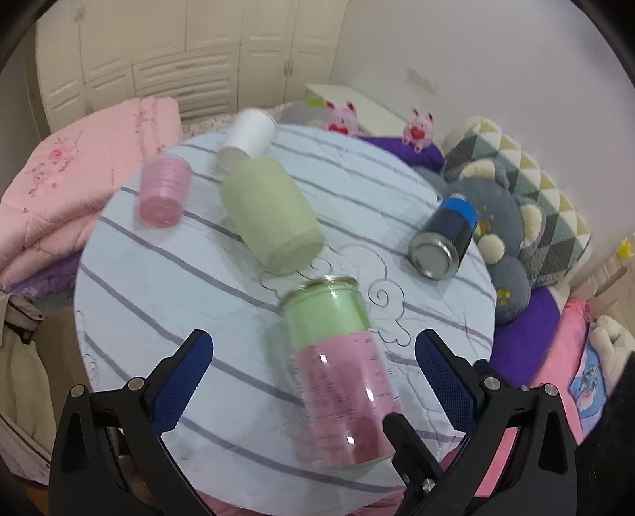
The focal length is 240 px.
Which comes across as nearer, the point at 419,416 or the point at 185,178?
the point at 419,416

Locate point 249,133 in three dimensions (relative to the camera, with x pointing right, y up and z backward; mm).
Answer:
(-84, 172, -289)

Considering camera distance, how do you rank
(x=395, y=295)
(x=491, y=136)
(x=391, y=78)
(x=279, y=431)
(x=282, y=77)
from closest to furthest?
1. (x=279, y=431)
2. (x=395, y=295)
3. (x=491, y=136)
4. (x=391, y=78)
5. (x=282, y=77)

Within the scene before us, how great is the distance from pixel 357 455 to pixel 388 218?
27.7 centimetres

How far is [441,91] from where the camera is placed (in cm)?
90.7

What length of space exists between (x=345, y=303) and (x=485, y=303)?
22.9 centimetres

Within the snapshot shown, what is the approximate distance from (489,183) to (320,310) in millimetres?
801

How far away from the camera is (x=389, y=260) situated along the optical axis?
27.2 cm

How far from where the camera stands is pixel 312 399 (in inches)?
5.48

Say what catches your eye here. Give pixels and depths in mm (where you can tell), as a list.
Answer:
- large pale green cup [269, 214]: 207 mm
- blue cap [460, 208]: 263 mm
- white cup [247, 135]: 287 mm
- striped round table [158, 286]: 206 mm
- clear glass cup [341, 373]
- pink cup [162, 191]: 215 mm

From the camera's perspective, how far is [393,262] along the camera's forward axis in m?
0.271

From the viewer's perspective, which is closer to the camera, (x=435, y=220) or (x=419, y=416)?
(x=419, y=416)

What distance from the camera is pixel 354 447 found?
11.2cm

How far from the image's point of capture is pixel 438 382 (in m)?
0.082

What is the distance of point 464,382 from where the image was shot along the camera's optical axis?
6.5 centimetres

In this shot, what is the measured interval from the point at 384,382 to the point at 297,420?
0.081 meters

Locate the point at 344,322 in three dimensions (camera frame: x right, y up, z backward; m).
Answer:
(0.021, -0.040, -0.154)

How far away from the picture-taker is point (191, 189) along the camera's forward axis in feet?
0.941
